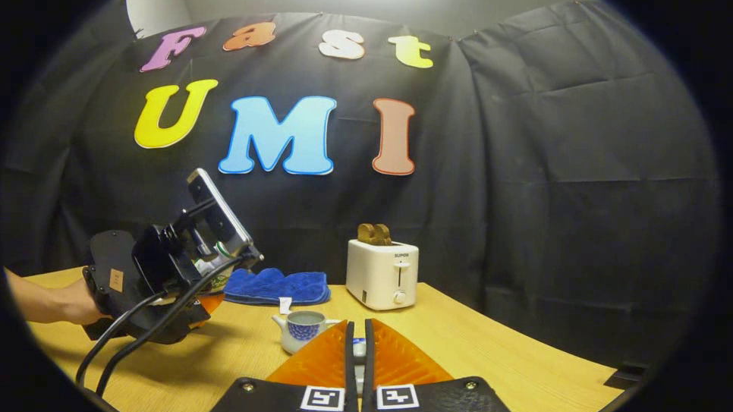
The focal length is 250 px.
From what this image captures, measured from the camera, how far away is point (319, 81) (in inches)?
29.37

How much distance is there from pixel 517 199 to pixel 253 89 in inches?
36.71

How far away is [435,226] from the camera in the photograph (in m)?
0.78

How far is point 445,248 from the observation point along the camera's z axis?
75.2 centimetres

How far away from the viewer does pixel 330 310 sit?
48.6 centimetres

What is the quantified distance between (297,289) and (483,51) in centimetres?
120.5

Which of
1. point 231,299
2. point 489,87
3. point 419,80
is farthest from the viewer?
point 419,80

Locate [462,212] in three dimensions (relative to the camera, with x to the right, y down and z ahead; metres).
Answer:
(0.311, 0.020, 0.740)

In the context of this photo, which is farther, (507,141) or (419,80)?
(419,80)

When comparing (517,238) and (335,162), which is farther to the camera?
(335,162)

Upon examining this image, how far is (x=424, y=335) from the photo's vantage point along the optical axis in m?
0.36

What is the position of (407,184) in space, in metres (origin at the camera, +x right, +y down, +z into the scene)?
(0.134, -0.080, 0.784)

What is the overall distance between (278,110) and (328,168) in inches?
11.12

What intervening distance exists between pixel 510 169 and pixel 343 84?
641 mm

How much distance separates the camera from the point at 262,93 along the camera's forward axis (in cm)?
69.2

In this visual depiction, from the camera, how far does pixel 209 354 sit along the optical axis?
0.23 m

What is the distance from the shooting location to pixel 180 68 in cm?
60.9

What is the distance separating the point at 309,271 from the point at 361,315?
27.7 centimetres

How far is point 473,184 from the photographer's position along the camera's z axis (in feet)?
2.40

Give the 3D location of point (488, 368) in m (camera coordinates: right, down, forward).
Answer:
(0.171, 0.244, 0.224)

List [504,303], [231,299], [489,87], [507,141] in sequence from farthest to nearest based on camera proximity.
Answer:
[489,87] > [507,141] > [504,303] > [231,299]

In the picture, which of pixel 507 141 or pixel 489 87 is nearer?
pixel 507 141

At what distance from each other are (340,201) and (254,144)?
1.107 feet
